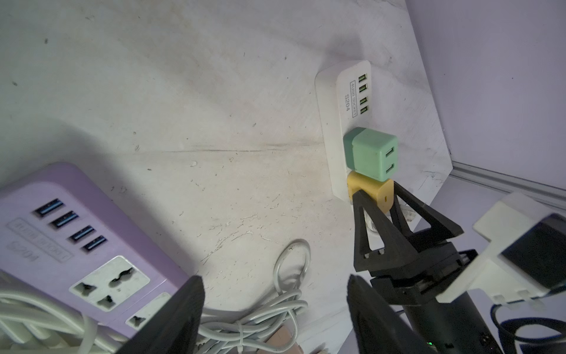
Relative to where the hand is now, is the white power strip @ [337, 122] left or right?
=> right
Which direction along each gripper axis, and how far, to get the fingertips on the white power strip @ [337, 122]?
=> 0.063 m to the right, 0.038 m up and 0.154 m forward
